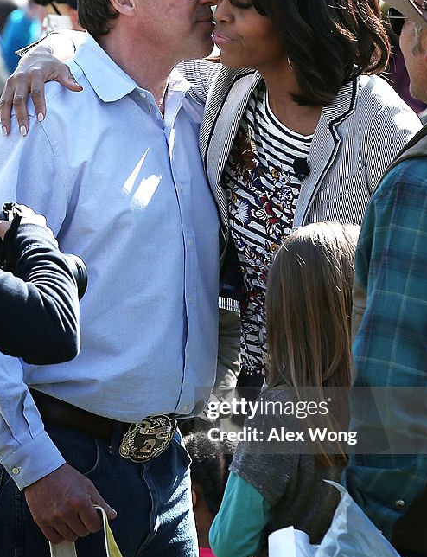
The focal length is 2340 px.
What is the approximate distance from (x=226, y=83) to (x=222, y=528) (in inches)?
70.0

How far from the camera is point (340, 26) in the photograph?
560cm

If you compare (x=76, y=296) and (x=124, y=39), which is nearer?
(x=76, y=296)

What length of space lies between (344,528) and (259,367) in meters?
2.03

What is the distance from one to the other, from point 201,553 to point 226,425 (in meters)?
0.61

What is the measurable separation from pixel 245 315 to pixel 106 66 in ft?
2.35

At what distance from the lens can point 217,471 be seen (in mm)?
6681

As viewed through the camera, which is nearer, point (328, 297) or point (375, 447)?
point (375, 447)

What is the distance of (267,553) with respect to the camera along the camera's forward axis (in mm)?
5037

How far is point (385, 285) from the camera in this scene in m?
4.06

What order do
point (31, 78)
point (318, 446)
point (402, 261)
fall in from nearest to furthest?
point (402, 261) < point (318, 446) < point (31, 78)

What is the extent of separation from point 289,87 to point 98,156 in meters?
0.55

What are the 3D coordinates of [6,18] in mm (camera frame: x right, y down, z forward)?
(-1653, -2074, 18696)

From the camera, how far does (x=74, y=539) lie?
515cm

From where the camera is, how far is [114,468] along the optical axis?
5477mm

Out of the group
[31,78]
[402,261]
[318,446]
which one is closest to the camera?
[402,261]

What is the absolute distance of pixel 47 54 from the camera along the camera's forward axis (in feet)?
19.5

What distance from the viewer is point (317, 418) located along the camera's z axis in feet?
15.5

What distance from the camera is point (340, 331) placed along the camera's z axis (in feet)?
15.8

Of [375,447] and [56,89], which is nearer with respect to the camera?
[375,447]

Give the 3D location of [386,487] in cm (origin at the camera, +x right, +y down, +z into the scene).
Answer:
(30, 36, 403)

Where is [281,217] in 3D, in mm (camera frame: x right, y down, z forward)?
(165, -148, 5707)

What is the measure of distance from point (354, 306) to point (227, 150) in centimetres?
164
